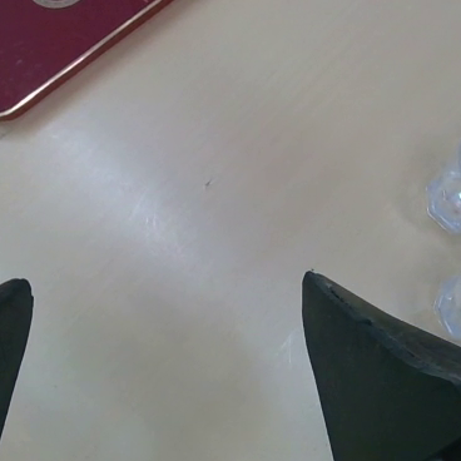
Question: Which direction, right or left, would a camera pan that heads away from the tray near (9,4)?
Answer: right

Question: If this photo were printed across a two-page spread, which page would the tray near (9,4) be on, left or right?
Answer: left

